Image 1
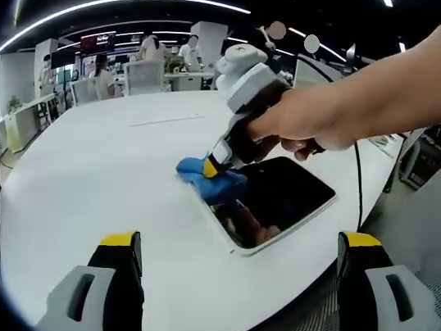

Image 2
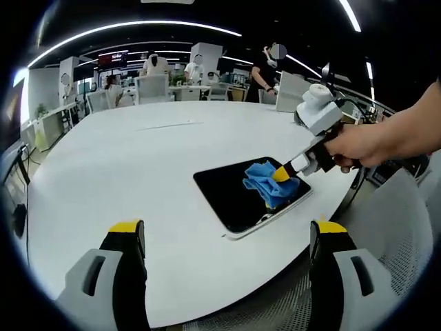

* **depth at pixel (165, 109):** 83.6 centimeters.
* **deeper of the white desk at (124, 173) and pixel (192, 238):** The white desk at (124, 173).
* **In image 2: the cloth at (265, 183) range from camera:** 28.6 centimeters.
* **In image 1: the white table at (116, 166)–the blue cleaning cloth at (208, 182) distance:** 21.8 centimeters.
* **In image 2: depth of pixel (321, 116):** 17.8 centimeters.
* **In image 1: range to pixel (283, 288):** 14.9 centimeters.
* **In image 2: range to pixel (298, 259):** 16.9 centimeters.
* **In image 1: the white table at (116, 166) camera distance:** 33.0 centimeters.
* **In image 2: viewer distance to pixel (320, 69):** 413.3 centimeters.
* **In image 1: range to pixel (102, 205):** 23.6 centimeters.
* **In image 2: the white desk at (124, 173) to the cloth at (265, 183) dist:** 31.9 centimeters.
